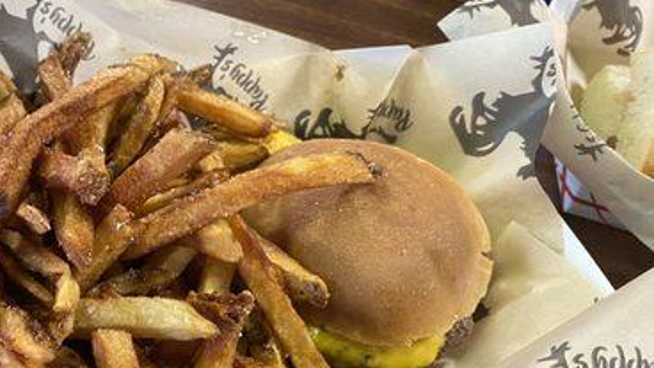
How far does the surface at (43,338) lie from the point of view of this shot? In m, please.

About 0.451 meters

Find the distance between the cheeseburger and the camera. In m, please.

About 0.539 meters

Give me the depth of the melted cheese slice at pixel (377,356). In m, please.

About 0.546 meters

